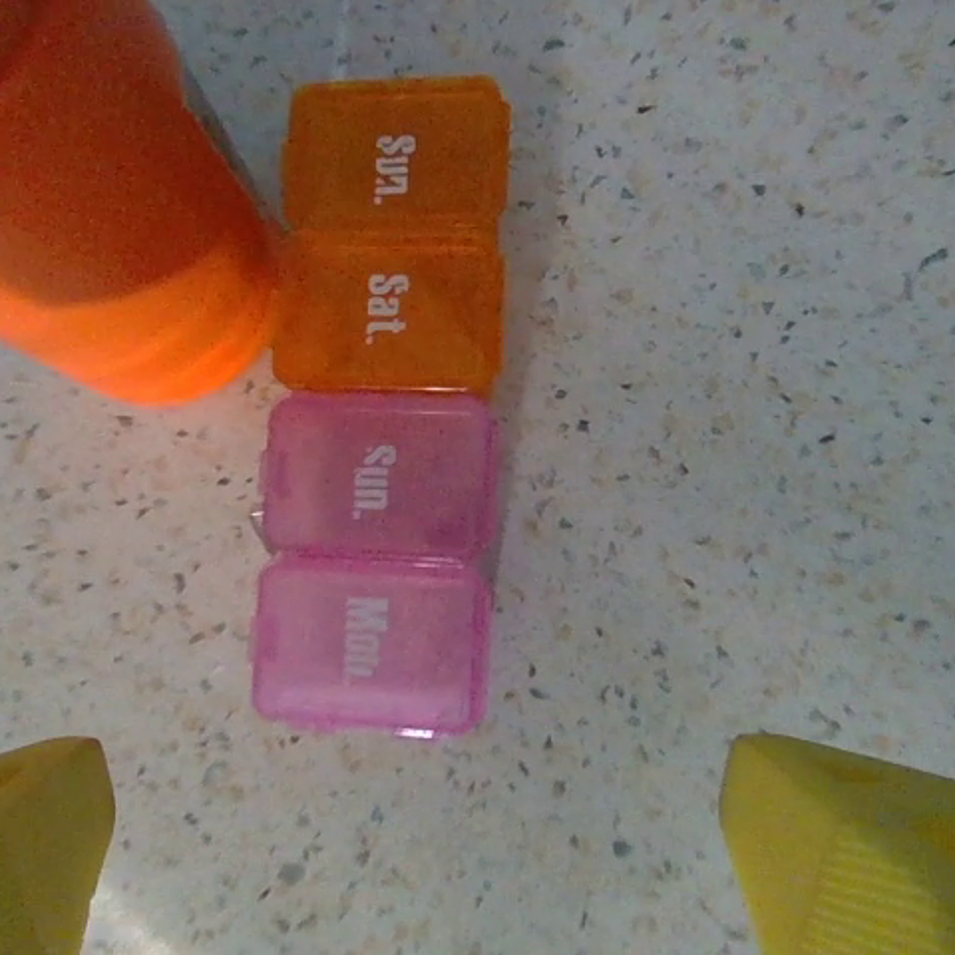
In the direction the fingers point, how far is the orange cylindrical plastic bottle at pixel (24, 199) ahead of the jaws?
2.1 cm

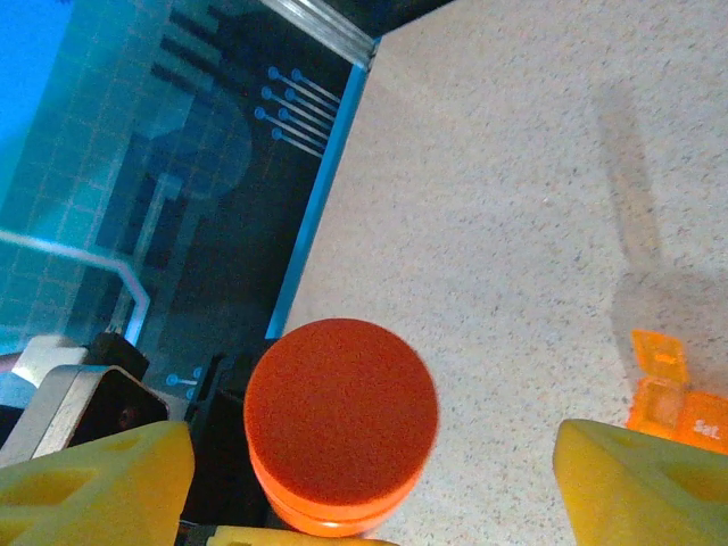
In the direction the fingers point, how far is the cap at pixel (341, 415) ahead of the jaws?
1.5 cm

